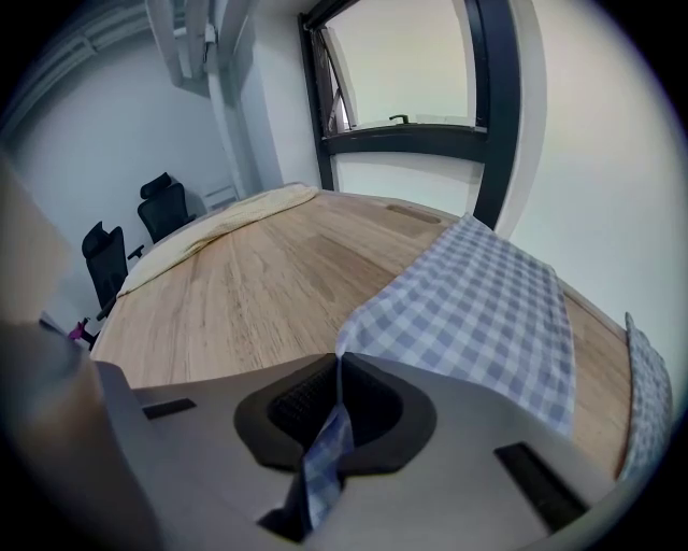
Which one is closer to the lens, the spot at pixel (295,250) or the spot at pixel (237,142), in this image?
The spot at pixel (295,250) is closer.
Order the spot at pixel (395,286) and the spot at pixel (311,209) by distance to the camera: which is closest?
That's the spot at pixel (395,286).
What's farther from the viewpoint: the spot at pixel (450,329) or the spot at pixel (248,159)?
I think the spot at pixel (248,159).
Give the 3D distance separating the spot at pixel (295,250) and the spot at pixel (311,209).
About 17.4 cm apart.
Tell me the distance between the camera and the spot at pixel (213,185).
It's about 127.3 cm away.
